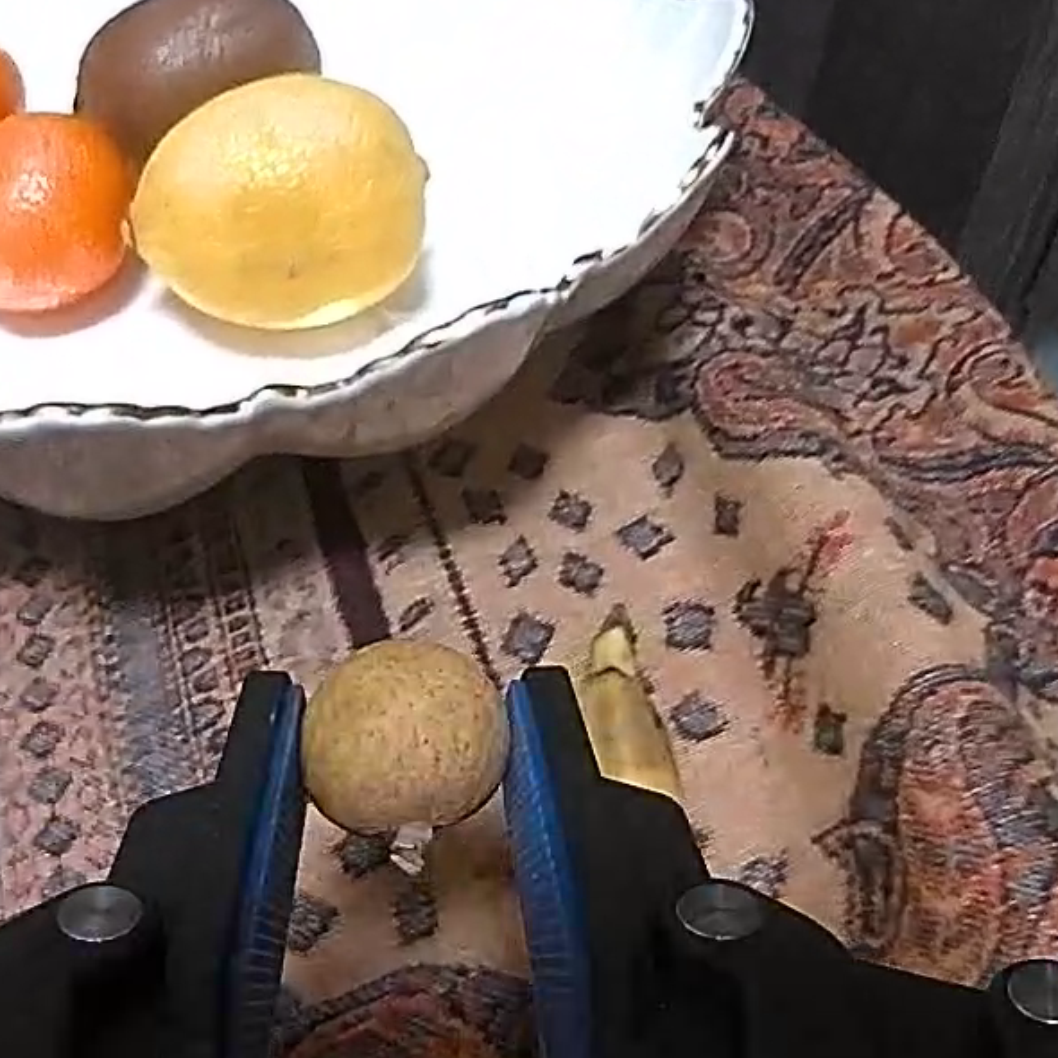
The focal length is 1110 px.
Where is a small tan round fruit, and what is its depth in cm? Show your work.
Pixel: (409, 718)
Opposite edges: (404, 639), (404, 825)
Size in the image = 825 - 639 = 186 px
Actual size ≈ 2.0 cm
Distance from the camera = focal length * actual size / size in the image = 1110 * 2.0 / 186 = 11.9 cm
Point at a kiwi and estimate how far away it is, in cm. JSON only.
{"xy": [221, 31], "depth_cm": 25.5}
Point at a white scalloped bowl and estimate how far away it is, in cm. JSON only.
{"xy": [540, 54], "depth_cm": 29.1}
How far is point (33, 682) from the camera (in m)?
0.20
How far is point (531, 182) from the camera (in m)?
0.27
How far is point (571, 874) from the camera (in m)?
0.08
